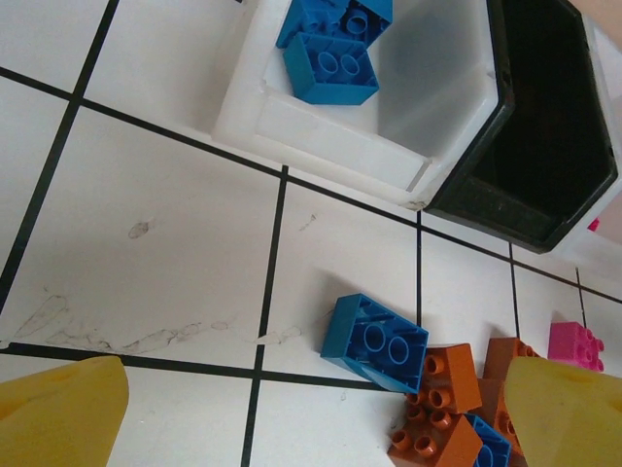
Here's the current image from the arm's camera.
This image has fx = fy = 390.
Query: Which side of the fingers is the blue lego at (370, 341) on, and how far over?
A: 2.8 centimeters right
B: 2.8 centimeters left
Result: A
Query: teleop check: sideways distance from claw to the pink brick at (573, 344)?
A: 19.2 centimeters right
B: 19.2 centimeters left
Result: A
Query: Fingertips to the blue brick at (496, 451): how far?
A: 32.7 centimeters
B: 17.2 centimeters
Result: B
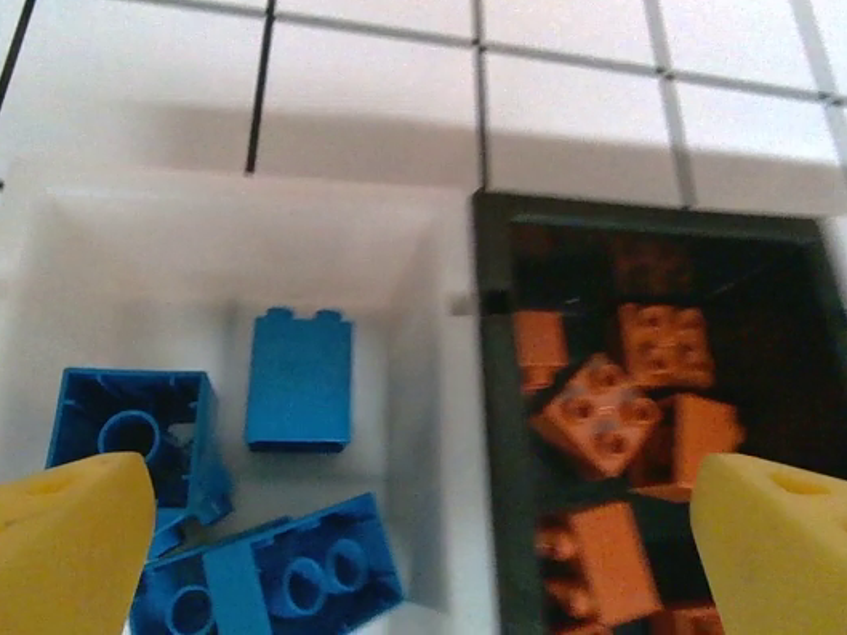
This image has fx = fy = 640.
Query: Which side of the fingers is the blue brick at (298, 394) on, and how far over?
A: 3.7 centimeters right
B: 3.7 centimeters left
Result: B
Query: teleop check: sideways distance from claw to the orange-brown lego at (601, 419)?
A: 6.4 centimeters left
B: 6.4 centimeters right
Result: B
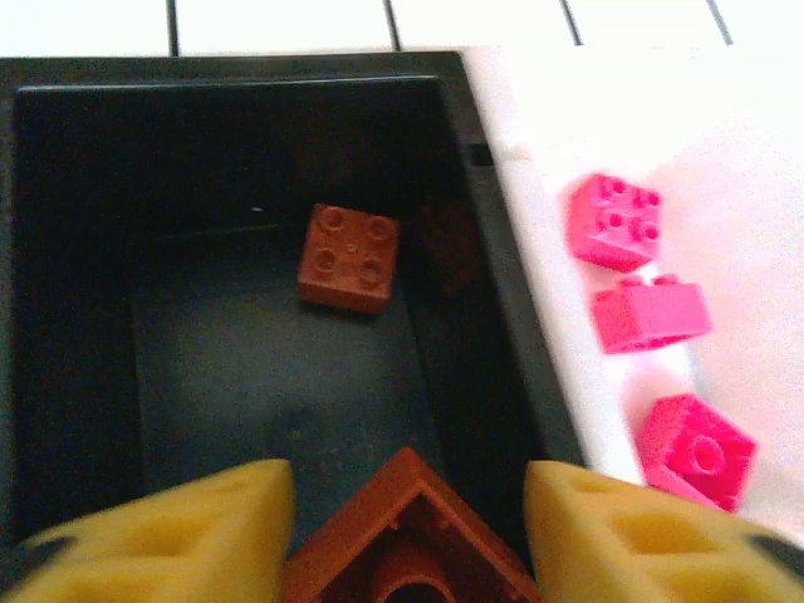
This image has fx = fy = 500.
Query: Which side of the fingers is the pink lego at (696, 457) on, and how far over?
A: 10.5 centimeters left
B: 10.5 centimeters right
Result: B
Query: teleop check: sideways distance from claw to the black tray at (168, 361)?
A: 8.1 centimeters right
B: 8.1 centimeters left
Result: B
